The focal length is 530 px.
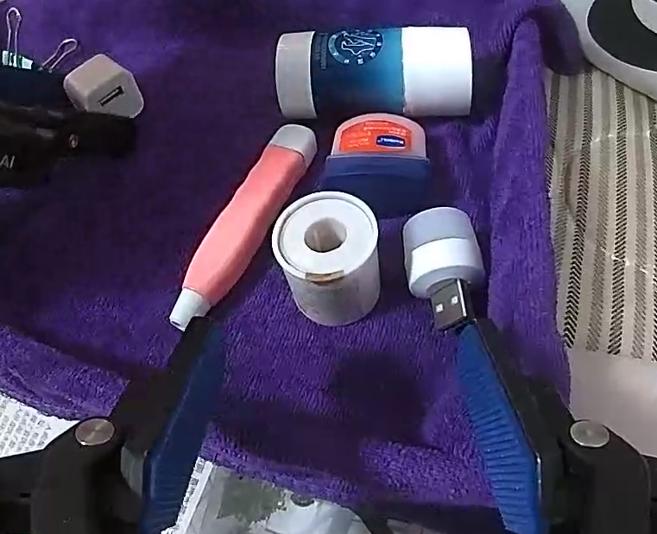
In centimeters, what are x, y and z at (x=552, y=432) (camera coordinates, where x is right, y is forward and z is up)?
(3.6, 7.9, -2.8)

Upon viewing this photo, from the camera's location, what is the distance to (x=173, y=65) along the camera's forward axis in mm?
251

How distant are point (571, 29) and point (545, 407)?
18.2 centimetres

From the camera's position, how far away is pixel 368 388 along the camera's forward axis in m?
0.153

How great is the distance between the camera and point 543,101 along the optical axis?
166mm

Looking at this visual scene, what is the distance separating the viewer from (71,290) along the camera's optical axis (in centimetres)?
18.6

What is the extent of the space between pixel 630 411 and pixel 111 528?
0.449 ft

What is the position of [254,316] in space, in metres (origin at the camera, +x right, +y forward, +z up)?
(-0.024, 0.171, -0.016)

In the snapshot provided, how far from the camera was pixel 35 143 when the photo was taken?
0.496 ft

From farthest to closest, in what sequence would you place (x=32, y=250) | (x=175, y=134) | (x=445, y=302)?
(x=175, y=134) > (x=32, y=250) > (x=445, y=302)

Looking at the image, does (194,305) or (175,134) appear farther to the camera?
(175,134)

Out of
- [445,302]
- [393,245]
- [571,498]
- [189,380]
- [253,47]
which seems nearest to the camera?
[571,498]

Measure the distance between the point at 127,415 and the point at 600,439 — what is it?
0.256 feet

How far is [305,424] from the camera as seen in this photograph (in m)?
0.144

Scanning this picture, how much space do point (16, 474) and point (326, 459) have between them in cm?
6.6

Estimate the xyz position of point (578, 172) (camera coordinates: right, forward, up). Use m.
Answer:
(0.098, 0.190, 0.035)

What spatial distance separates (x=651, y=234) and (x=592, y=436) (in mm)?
127

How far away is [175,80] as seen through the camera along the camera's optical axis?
0.799ft

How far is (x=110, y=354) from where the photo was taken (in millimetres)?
170

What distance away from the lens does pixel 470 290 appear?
0.152 meters

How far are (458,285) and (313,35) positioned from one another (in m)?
0.112

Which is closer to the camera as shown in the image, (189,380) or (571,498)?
(571,498)

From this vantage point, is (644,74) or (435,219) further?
(644,74)
